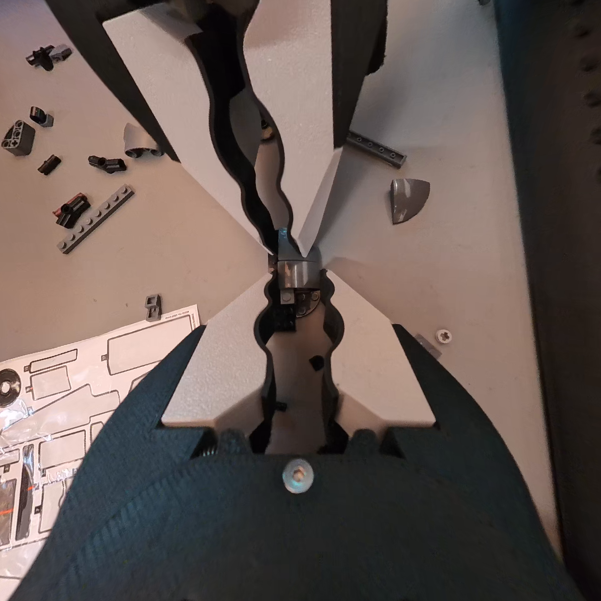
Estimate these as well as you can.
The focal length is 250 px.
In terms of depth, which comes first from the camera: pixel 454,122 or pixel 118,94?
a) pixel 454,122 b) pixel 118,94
b
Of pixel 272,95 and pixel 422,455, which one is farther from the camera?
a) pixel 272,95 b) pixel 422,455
a
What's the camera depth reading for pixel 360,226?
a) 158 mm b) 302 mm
a
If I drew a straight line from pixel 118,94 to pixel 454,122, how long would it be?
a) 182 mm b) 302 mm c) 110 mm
a
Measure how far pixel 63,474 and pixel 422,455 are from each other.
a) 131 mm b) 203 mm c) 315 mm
b
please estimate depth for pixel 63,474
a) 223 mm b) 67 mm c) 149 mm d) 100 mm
c
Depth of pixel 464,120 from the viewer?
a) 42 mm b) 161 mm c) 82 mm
b
